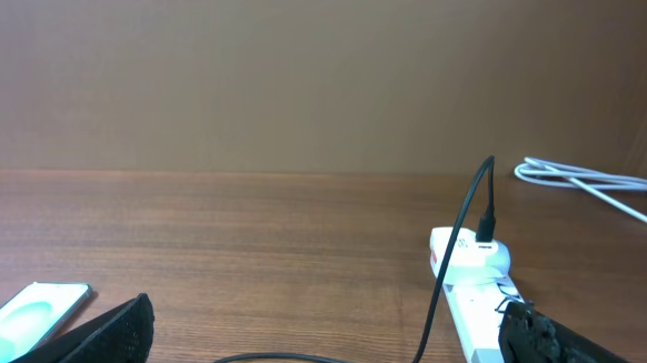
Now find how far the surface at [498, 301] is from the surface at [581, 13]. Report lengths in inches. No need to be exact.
Just about 18 in.
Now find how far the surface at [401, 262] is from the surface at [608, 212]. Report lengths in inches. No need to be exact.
Just about 13 in.
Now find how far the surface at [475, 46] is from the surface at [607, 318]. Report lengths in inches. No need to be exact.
Just about 16 in.
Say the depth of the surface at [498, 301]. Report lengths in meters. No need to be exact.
Roughly 0.32 m from the viewpoint.
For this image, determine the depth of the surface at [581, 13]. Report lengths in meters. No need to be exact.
Around 0.52 m.
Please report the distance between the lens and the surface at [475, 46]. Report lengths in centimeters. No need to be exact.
About 55 cm from the camera.
